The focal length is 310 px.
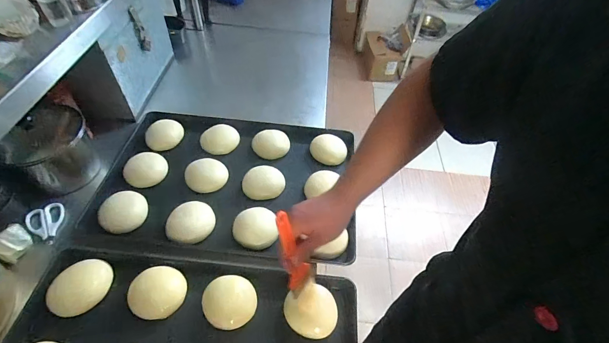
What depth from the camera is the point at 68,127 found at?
78.3cm

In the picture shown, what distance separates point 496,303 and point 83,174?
862mm

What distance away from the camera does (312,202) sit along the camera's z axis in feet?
1.63

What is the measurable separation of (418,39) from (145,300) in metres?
2.17

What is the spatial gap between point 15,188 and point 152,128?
12.31 inches

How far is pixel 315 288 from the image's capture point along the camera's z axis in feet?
2.00

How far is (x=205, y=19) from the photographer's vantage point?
1.27m

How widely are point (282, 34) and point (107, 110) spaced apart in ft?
2.29

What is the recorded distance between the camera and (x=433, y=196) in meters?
1.65

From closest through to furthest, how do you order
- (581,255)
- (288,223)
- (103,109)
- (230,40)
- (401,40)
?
(581,255)
(288,223)
(103,109)
(230,40)
(401,40)

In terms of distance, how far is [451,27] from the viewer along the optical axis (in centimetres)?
211.6

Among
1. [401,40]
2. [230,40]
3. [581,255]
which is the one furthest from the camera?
[401,40]

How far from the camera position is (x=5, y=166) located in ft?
2.00

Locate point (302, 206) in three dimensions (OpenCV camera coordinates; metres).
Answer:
(-0.003, 0.056, 0.492)

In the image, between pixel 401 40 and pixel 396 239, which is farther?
pixel 401 40

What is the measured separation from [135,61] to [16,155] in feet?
1.18

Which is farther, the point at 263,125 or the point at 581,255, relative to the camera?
the point at 263,125

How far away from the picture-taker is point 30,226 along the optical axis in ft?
2.22

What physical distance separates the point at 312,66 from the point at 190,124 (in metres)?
0.54

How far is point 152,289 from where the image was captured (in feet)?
1.93

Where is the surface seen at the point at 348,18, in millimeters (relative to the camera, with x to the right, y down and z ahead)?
(325, -1137, 2361)

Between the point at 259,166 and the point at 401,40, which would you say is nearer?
the point at 259,166

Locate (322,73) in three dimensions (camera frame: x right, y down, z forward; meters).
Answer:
(0.067, -0.360, 1.162)
